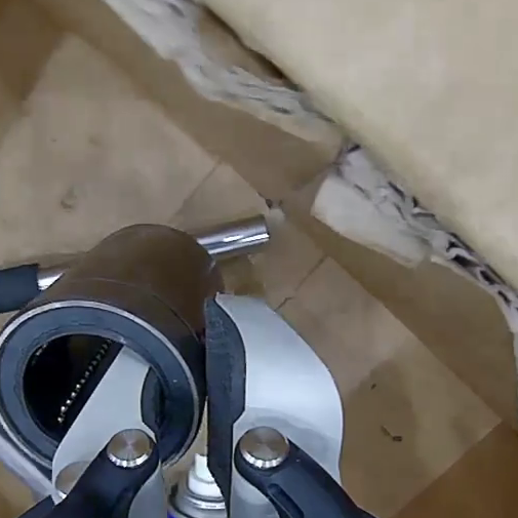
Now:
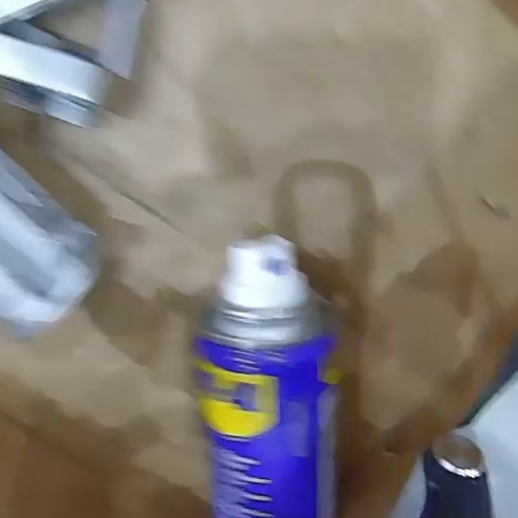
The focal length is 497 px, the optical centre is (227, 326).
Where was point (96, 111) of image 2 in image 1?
[118, 343]
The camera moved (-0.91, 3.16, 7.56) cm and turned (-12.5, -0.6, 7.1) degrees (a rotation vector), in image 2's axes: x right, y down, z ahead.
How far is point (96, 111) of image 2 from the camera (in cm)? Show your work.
In image 1: (118, 343)
Lens distortion: small
Corrected for the turn = (118, 343) rotated by (12.5, 0.6, -7.1) degrees = (118, 247)
Parallax in y = 247 - 111 = 136 px
Pixels from centre = 247 - 326 = -79 px
Depth = (focal length * move down - pixels from centre * move ahead) / parallax = (497 * 3.16 - (-79) * 7.56) / 136 = (1570.52 - (-597.24)) / 136 = 2167.76 / 136 = 15.9 cm
